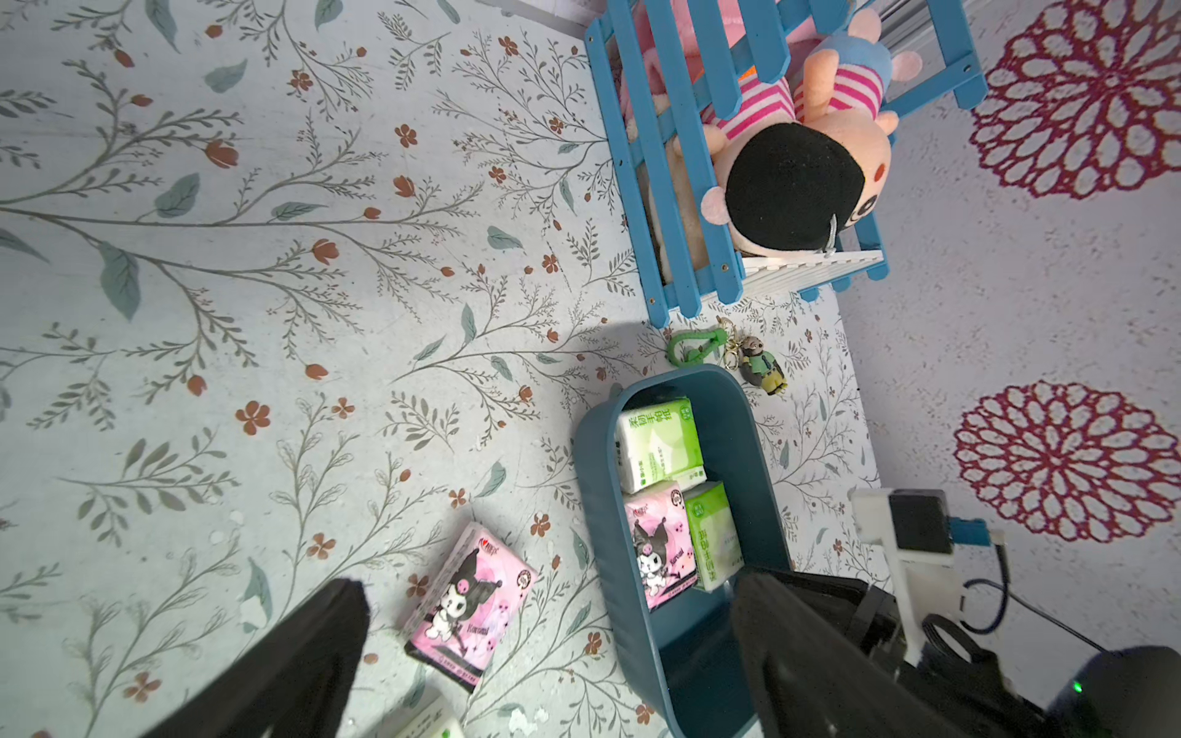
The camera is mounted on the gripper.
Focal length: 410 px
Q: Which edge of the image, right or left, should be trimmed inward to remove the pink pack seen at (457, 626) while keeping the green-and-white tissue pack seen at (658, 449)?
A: left
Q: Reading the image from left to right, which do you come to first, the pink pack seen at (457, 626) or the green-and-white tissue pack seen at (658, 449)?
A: the pink pack
